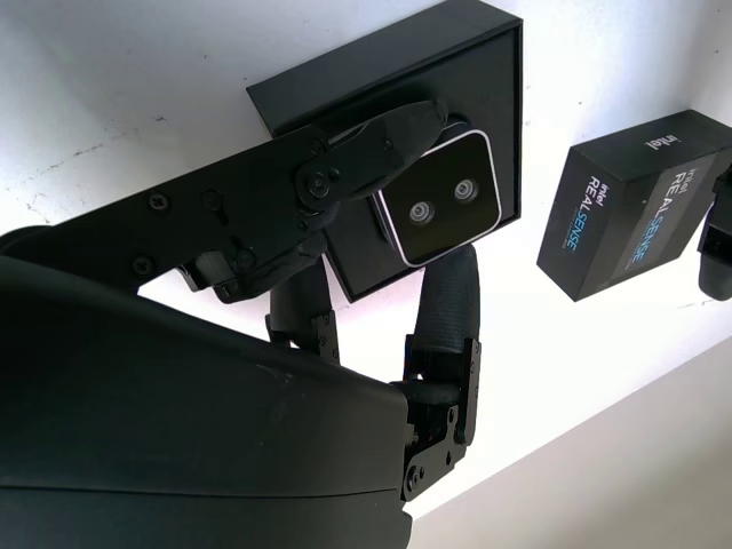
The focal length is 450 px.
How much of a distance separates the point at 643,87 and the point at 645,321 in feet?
0.958

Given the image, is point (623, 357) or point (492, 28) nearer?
point (492, 28)

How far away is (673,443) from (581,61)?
0.605 meters

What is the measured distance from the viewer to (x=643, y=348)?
0.494m

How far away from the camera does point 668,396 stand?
61.5cm

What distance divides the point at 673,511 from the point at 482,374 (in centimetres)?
43.5

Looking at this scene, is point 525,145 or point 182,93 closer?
point 182,93

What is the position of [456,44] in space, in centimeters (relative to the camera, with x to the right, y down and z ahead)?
(2.4, -7.0, 13.5)

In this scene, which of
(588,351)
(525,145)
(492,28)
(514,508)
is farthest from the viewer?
(514,508)

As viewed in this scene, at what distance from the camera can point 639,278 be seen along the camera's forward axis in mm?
373

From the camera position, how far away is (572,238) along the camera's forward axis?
255mm

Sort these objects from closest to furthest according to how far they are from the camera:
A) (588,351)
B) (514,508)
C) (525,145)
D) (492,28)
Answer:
(492,28), (525,145), (588,351), (514,508)

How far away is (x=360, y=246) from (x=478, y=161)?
2.13 inches

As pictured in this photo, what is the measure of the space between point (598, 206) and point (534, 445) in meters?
0.441

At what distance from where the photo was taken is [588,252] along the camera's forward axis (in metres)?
0.248

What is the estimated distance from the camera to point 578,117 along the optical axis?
0.728 feet

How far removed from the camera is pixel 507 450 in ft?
1.770

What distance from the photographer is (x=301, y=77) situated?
150mm

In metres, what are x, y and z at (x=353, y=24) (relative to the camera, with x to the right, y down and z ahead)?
(-0.008, -0.088, 0.157)

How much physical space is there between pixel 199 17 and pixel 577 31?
152 millimetres

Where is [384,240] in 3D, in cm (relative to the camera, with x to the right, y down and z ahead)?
(0.4, -1.4, 17.6)

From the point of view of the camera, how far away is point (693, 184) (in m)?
0.232

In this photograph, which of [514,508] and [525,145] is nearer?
[525,145]
